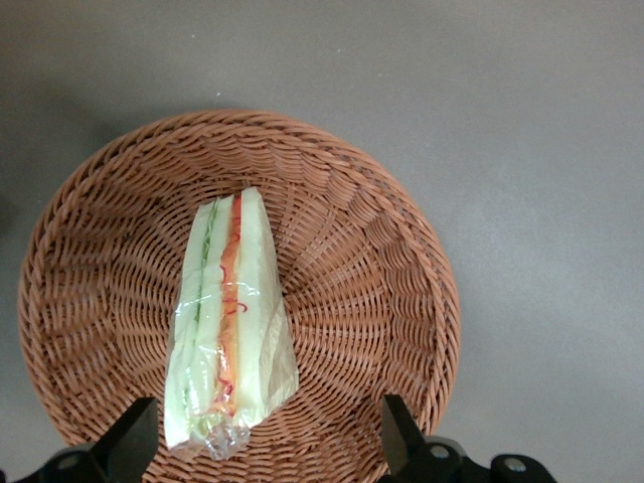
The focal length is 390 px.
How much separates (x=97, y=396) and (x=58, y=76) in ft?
0.771

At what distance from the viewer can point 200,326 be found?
0.665 ft

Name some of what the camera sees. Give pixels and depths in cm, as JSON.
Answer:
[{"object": "sandwich", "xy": [226, 321], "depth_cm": 20.3}]

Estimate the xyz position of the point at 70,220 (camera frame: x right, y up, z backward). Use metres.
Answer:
(-0.163, 0.016, -0.249)

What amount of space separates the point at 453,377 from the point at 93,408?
0.256 m

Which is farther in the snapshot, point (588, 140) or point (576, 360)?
point (576, 360)

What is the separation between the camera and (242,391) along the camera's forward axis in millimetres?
186

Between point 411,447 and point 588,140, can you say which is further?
point 588,140

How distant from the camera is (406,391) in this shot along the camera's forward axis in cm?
27.1

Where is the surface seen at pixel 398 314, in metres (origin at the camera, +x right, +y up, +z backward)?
(0.054, -0.049, -0.282)

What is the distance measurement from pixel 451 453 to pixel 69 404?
28.0 cm

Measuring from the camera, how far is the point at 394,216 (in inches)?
9.07

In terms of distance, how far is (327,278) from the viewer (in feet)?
0.924

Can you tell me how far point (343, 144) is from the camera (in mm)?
228

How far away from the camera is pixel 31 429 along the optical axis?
0.331m

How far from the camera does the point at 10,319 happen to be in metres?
0.314

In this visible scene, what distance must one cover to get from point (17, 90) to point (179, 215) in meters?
0.149

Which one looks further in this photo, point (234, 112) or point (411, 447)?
point (234, 112)
